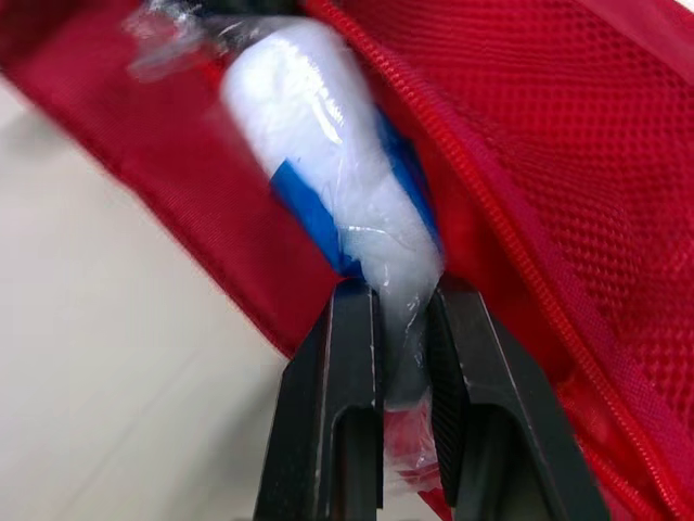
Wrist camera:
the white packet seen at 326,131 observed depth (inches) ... 3.4
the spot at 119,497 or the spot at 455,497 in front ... spot at 455,497
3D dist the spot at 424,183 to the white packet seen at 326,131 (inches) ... 0.9
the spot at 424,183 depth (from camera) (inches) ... 3.6
